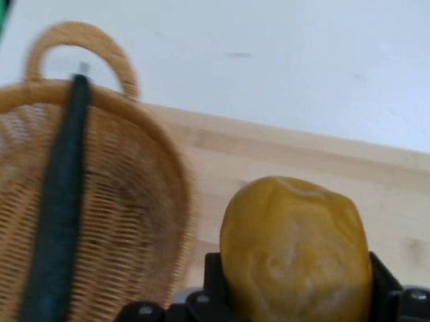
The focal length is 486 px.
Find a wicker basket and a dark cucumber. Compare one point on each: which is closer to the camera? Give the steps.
Wicker basket: pixel (131, 209), depth ≈ 44.4 cm
Dark cucumber: pixel (55, 241), depth ≈ 37.0 cm
Compare the depths: 37.0 < 44.4
Closer to the camera: dark cucumber
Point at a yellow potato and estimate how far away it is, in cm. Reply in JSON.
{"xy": [294, 262], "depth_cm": 15.0}
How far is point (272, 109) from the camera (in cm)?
50.4
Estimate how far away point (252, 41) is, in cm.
55.8
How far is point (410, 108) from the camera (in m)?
0.489
